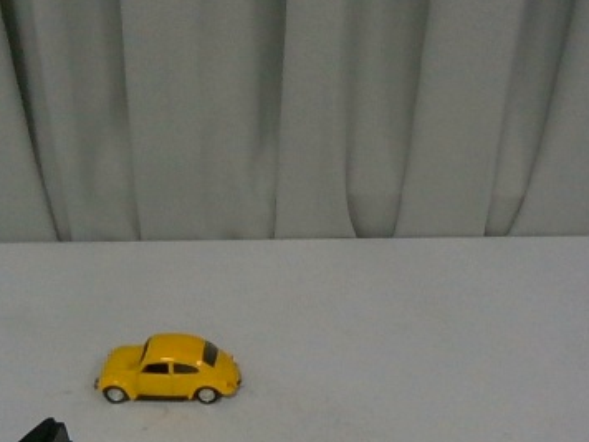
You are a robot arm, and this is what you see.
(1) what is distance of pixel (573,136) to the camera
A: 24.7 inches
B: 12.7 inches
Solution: A
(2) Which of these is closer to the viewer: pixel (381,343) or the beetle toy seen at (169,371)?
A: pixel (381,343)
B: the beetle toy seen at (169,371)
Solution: B
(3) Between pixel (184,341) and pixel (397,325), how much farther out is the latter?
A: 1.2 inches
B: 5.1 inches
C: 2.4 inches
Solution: B
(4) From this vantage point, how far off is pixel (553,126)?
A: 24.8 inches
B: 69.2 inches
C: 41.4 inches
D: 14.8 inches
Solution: A
